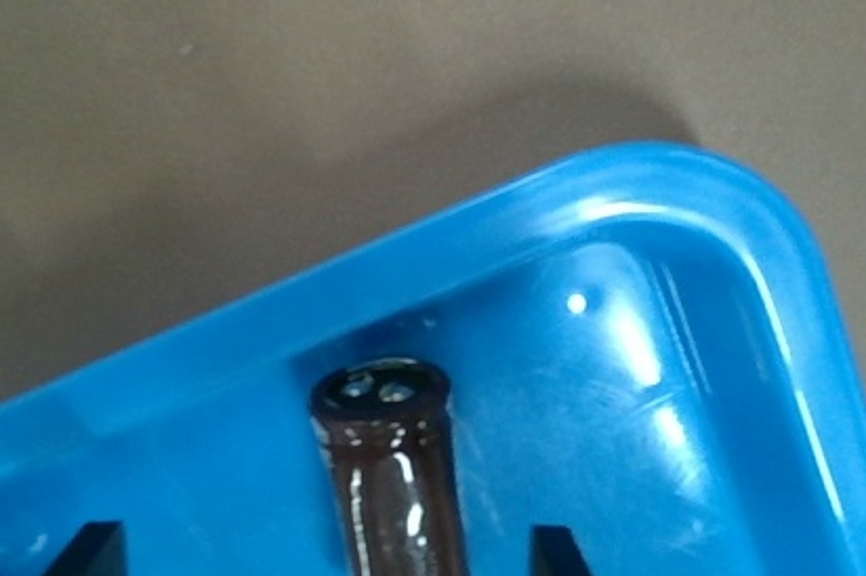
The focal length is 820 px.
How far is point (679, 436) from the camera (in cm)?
18.5
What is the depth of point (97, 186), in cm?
17.2
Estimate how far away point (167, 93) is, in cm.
16.6
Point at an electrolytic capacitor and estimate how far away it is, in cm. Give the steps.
Location: (396, 530)
Edge pixels: (341, 523), (458, 509)
Span in the image = sqrt((458 - 341)**2 + (523 - 509)**2) = 118 px
Real span ~ 2.4 cm
Distance from the camera = focal length * real span / span in the image = 820 * 2.4 / 118 = 16.7 cm
